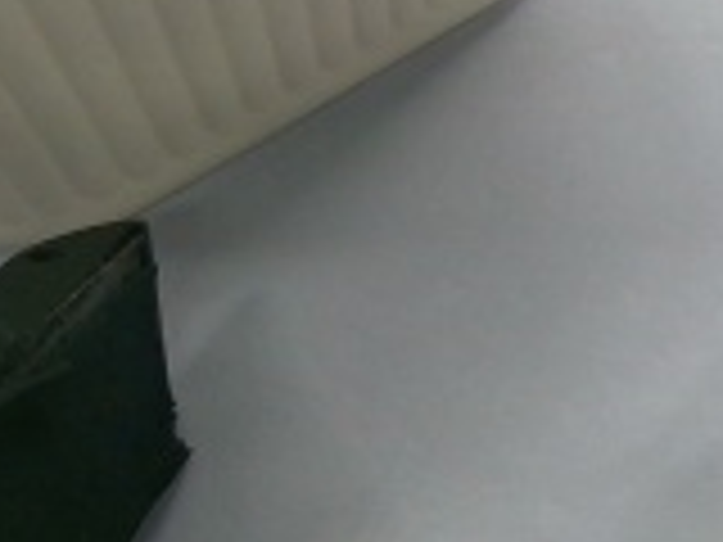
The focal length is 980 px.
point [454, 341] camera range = 11cm
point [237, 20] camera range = 10cm
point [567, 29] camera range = 12cm
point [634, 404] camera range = 10cm
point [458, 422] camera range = 10cm
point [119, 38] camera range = 10cm
